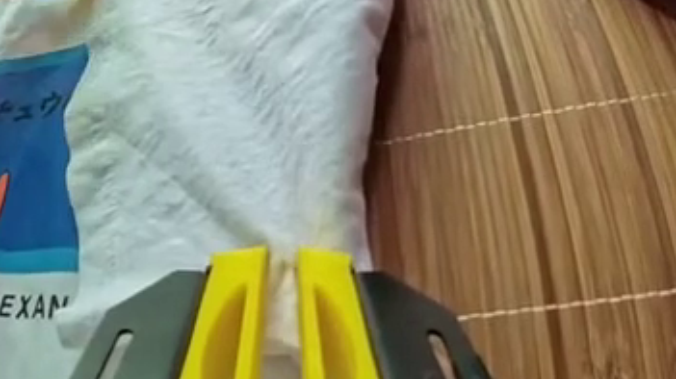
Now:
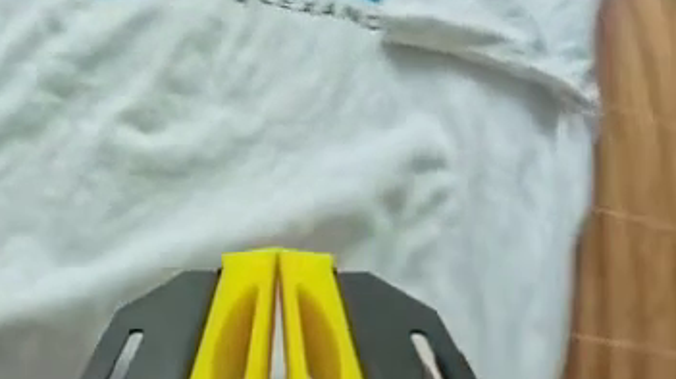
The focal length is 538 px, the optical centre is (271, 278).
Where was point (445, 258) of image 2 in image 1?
out of view
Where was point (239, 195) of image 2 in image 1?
out of view
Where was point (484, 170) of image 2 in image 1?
out of view
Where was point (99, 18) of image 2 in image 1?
out of view
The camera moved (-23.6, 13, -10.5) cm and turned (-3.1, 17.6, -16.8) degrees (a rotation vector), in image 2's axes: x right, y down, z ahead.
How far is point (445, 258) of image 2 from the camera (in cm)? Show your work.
Match in image 1: out of view, so can't triangulate
Depth ≈ 26.1 cm
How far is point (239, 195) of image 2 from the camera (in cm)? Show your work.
Match in image 1: out of view, so can't triangulate
Depth ≈ 28.1 cm
